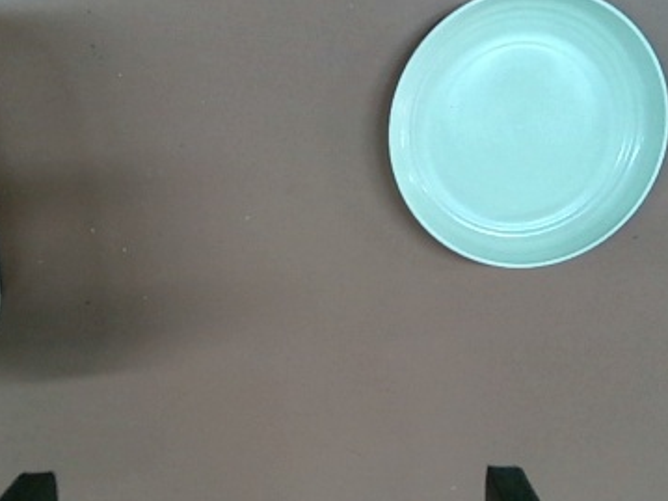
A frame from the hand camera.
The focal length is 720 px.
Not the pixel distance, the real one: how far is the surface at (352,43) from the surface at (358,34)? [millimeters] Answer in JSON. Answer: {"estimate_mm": 7}
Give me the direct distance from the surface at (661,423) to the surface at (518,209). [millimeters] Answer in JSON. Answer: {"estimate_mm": 228}
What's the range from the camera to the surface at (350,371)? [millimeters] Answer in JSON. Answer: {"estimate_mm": 576}
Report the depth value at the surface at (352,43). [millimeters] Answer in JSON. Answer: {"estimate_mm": 503}
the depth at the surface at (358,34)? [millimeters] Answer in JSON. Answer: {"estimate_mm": 501}
